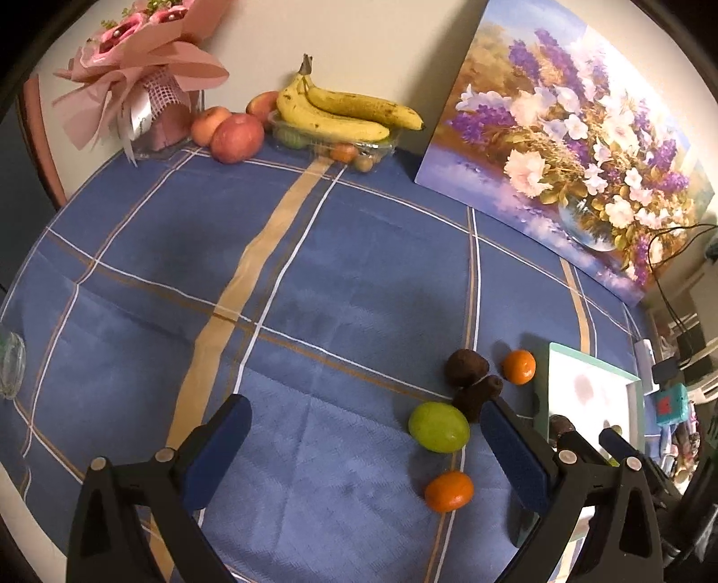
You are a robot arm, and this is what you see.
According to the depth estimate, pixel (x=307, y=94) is 30cm from the camera.
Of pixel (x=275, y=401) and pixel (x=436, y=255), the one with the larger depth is pixel (x=436, y=255).
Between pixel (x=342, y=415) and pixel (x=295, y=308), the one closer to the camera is pixel (x=342, y=415).
